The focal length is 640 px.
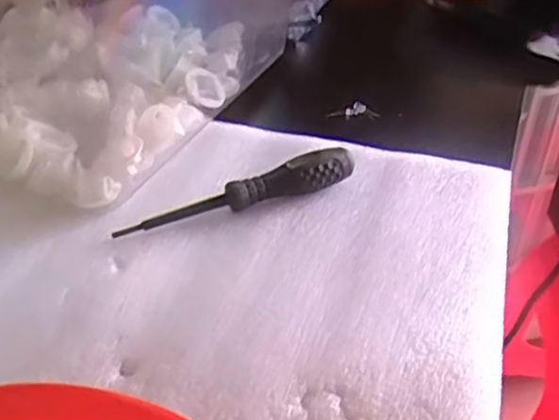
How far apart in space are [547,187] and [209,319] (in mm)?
786

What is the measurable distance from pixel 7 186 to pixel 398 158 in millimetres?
248

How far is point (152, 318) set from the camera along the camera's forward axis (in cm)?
30.7

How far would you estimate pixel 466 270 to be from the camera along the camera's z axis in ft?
1.10

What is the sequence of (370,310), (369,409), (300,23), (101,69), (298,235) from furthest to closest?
(300,23) → (101,69) → (298,235) → (370,310) → (369,409)

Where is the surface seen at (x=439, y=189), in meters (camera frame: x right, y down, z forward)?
(0.096, -0.013, 0.393)

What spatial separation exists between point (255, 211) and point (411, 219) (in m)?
0.09

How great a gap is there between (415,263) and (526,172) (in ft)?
2.26

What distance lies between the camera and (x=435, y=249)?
0.35 m

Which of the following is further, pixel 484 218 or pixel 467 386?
pixel 484 218

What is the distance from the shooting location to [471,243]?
1.156 ft

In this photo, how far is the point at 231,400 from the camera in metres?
0.27

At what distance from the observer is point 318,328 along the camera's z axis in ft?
1.00

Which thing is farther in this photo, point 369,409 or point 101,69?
point 101,69

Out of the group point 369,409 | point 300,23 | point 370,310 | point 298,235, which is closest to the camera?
point 369,409

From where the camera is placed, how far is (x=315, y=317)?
0.31 m

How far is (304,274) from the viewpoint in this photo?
13.10 inches

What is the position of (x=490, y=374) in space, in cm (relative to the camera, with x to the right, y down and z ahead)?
(9.1, 7.1, 28.7)

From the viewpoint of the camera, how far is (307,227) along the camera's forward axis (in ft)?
1.19

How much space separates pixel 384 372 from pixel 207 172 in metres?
0.18

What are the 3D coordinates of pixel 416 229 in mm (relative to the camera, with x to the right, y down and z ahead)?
(76, 11, 362)

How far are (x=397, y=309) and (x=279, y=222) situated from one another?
0.286 ft

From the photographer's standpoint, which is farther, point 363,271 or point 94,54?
point 94,54
